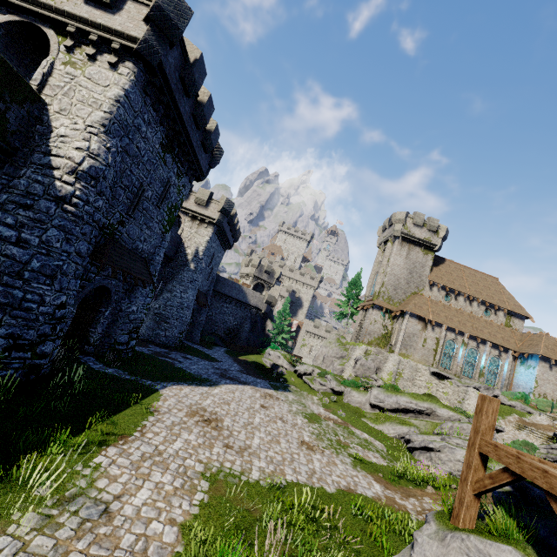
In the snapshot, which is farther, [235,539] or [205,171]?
[205,171]

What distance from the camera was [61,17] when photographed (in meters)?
11.7

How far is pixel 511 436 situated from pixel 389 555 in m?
26.1

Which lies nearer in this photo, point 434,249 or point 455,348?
point 455,348

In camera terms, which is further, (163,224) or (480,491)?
(163,224)

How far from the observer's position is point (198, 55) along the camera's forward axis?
562 inches

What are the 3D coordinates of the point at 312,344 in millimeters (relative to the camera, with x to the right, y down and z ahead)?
(8209, 15690, 66500)

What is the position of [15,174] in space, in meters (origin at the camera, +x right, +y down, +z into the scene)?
(-10.26, -4.05, 10.85)

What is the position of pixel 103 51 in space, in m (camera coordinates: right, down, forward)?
(-7.55, -9.76, 11.99)

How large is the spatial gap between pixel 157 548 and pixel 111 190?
12.8m

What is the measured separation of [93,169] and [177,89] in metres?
6.64

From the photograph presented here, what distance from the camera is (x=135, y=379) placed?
1439 centimetres

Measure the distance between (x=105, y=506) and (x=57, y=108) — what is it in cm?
1413

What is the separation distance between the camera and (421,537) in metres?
6.77

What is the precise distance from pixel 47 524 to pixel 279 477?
6.73 metres

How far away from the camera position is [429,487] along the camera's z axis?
12719mm

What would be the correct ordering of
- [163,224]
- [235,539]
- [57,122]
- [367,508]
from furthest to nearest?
[163,224]
[57,122]
[367,508]
[235,539]

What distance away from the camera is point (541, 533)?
625cm

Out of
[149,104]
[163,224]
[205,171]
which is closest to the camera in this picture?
[149,104]

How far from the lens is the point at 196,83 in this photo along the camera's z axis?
587 inches

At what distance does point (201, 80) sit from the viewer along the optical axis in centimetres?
1525

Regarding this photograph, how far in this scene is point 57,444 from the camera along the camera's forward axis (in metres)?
6.88

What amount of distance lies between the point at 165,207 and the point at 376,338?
31.1m
